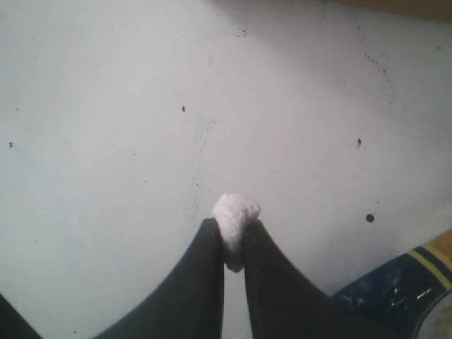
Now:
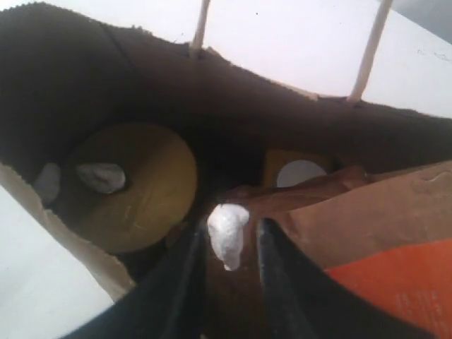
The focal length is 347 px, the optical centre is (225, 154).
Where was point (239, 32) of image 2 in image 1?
out of view
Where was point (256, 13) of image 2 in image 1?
out of view
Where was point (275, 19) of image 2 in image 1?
out of view
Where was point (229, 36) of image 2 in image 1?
out of view
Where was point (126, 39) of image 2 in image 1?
out of view
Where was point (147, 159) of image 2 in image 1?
out of view
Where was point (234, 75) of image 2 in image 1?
out of view
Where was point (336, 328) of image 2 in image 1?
on the gripper
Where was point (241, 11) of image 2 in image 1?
out of view
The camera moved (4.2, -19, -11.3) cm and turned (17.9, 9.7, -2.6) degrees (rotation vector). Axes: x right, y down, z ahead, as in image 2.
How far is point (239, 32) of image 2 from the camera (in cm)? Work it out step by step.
Match in image 1: out of view, so can't triangulate
Estimated depth ≈ 48.5 cm
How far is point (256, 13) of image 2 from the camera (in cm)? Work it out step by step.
Match in image 1: out of view, so can't triangulate
Estimated depth ≈ 49.9 cm
